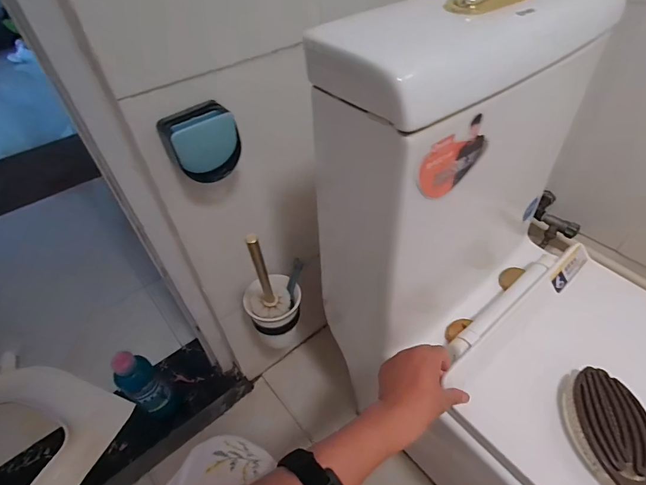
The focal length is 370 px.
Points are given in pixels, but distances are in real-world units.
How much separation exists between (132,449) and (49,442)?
15.9cm

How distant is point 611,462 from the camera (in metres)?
0.38

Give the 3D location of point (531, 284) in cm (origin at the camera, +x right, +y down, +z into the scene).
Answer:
(31.2, 6.2, 55.3)

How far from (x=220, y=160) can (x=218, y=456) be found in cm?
34.6

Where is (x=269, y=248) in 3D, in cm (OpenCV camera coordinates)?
(-10.1, 1.1, 70.8)

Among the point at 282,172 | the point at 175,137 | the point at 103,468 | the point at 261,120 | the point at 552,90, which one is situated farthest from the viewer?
the point at 103,468

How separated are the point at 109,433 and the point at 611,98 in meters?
1.21

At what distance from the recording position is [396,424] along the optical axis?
1.178ft

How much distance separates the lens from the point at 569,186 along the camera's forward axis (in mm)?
818

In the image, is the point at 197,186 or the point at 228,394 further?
the point at 228,394

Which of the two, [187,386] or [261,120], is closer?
[261,120]

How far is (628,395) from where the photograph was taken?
0.43 metres

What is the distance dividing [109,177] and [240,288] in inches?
11.90

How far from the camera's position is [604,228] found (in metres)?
0.80

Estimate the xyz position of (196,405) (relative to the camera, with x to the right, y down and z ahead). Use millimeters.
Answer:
(-281, 361, 842)

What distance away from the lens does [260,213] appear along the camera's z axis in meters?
0.66

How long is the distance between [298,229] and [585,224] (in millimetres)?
646

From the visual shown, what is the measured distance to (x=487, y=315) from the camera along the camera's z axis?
52.7cm

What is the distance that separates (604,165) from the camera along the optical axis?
0.77m

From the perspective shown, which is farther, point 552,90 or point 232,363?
point 232,363

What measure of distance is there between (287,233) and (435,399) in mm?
416

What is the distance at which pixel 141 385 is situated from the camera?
73.0cm

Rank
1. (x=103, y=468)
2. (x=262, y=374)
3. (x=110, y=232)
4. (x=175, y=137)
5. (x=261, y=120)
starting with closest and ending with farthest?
(x=175, y=137)
(x=261, y=120)
(x=103, y=468)
(x=262, y=374)
(x=110, y=232)
